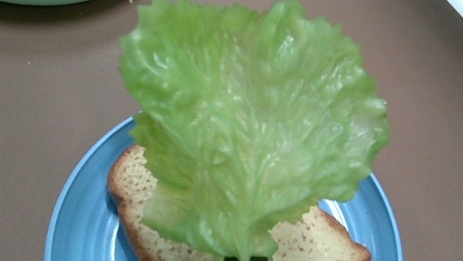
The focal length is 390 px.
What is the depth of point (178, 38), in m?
0.14
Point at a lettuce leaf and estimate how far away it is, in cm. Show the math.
Location: (251, 128)
Edges: (120, 61), (358, 185)
Apparent size = sqrt((358 - 120)^2 + (185 - 61)^2) = 268 px
Real size ≈ 10.2 cm
Depth = focal length * real size / apparent size = 390 * 10.2 / 268 = 14.8 cm
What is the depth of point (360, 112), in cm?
15.6
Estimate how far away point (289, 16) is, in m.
0.16
